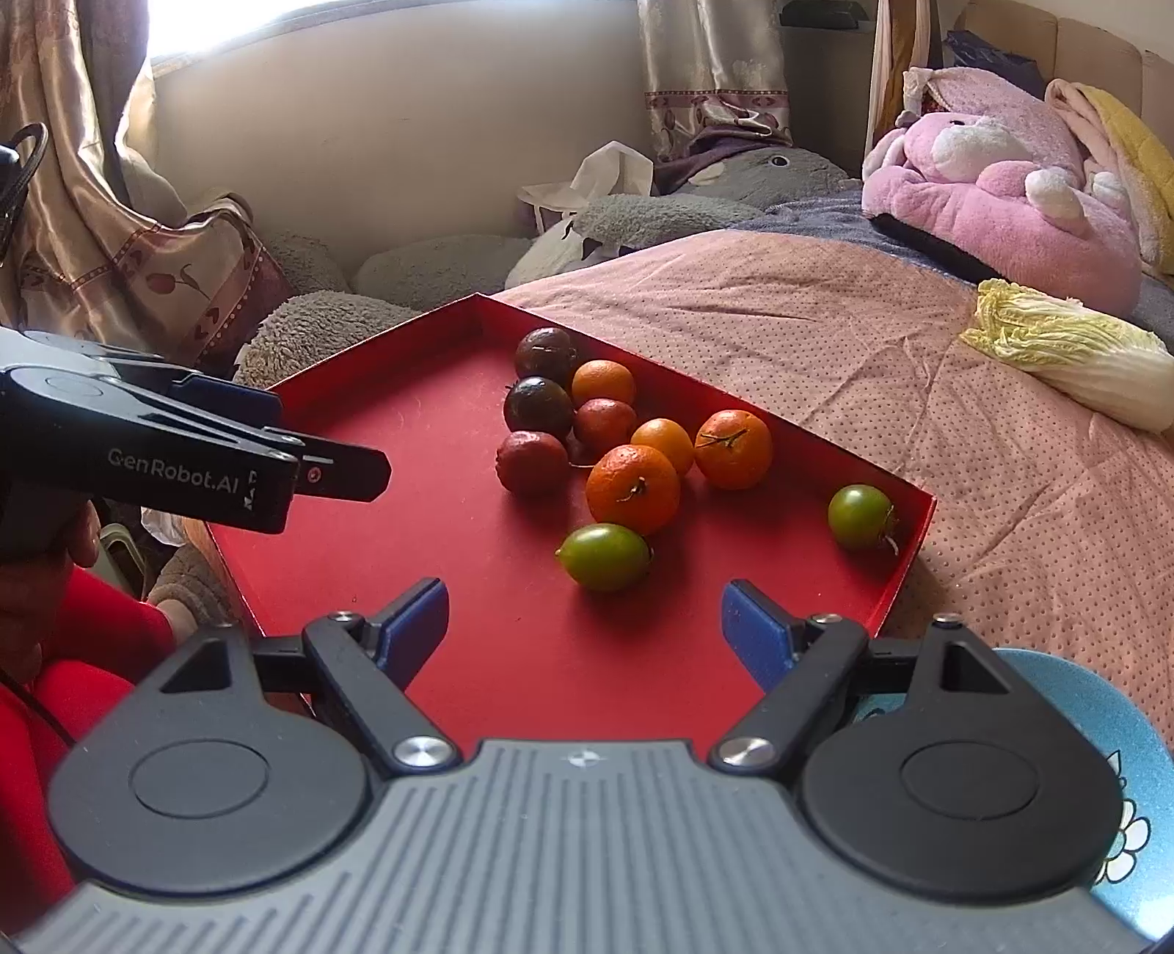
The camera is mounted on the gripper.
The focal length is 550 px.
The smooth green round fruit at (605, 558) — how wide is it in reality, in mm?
31 millimetres
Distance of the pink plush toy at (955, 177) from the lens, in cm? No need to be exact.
45 centimetres
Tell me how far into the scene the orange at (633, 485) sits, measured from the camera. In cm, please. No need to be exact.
23 centimetres
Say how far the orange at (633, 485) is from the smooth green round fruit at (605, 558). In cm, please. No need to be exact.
3 centimetres
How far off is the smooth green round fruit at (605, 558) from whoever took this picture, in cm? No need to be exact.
21 centimetres
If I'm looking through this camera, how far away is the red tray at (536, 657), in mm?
205 millimetres
